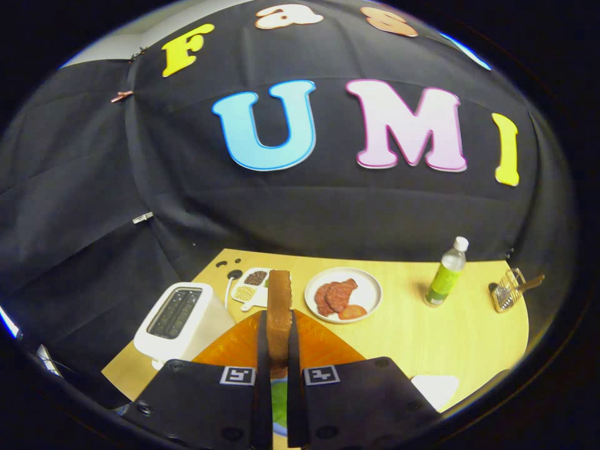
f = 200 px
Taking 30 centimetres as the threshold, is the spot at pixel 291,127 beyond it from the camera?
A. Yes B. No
A
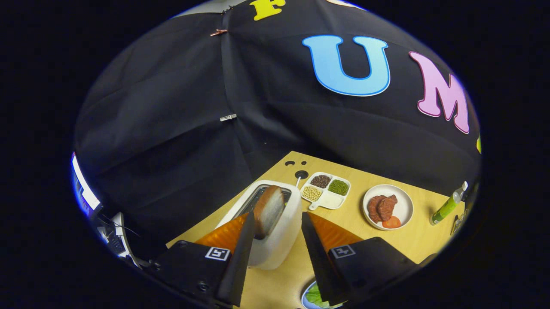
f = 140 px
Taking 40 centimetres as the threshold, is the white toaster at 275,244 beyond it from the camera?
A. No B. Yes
A
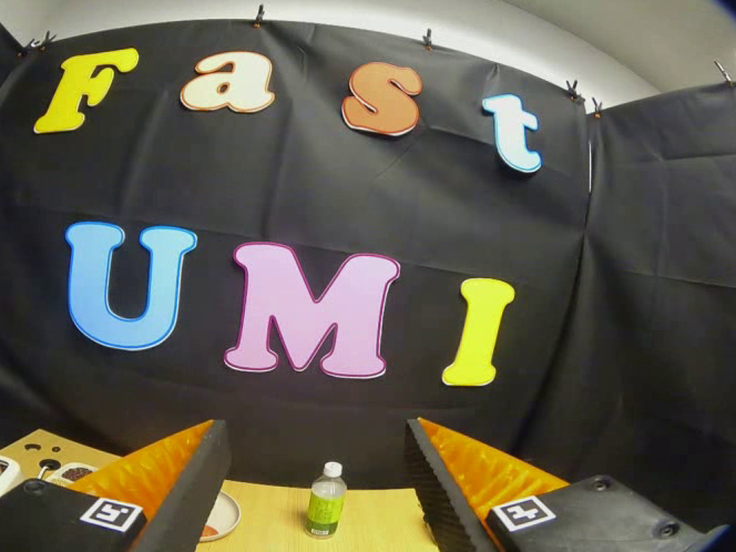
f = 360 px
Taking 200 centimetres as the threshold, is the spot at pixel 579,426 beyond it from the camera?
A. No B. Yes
A
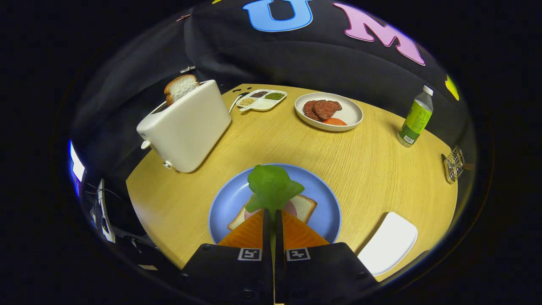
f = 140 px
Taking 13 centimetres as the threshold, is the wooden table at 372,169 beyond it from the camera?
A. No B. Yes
B
